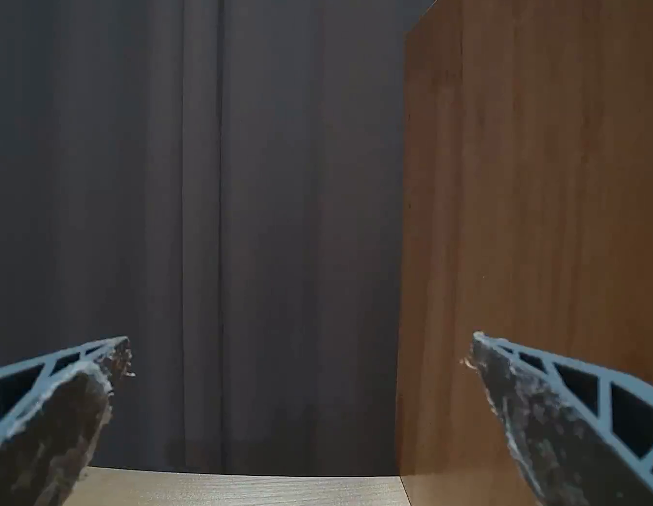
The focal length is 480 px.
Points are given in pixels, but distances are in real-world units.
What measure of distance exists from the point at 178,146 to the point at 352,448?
718 millimetres

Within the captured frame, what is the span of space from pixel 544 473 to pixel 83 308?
99.7 centimetres

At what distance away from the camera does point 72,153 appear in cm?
88.4

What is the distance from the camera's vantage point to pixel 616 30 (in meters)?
0.13

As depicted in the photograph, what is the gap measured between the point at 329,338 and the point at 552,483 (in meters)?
0.90

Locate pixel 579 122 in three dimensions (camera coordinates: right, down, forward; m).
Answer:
(0.089, -0.045, 0.159)

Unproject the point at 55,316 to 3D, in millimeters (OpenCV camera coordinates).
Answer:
(-552, 136, 923)

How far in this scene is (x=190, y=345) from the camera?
0.94 m

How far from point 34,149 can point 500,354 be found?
1.02 meters

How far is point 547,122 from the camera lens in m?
0.18

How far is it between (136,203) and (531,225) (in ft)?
2.78

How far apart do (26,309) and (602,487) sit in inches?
42.40

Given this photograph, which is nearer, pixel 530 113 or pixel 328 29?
pixel 530 113

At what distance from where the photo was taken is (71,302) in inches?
36.28

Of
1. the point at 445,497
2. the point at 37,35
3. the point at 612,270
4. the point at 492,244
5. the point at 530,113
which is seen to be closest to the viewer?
the point at 612,270

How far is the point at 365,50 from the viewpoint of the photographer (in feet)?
3.02

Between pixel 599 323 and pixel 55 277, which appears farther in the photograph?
pixel 55 277

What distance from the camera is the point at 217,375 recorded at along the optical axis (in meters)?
0.96

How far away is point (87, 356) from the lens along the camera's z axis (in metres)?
0.09

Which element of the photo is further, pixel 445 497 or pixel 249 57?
pixel 249 57

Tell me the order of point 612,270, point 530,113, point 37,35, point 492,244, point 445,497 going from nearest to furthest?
point 612,270 < point 530,113 < point 492,244 < point 445,497 < point 37,35

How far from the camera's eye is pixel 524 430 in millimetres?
90

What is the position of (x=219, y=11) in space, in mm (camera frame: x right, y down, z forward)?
(-212, -478, 883)
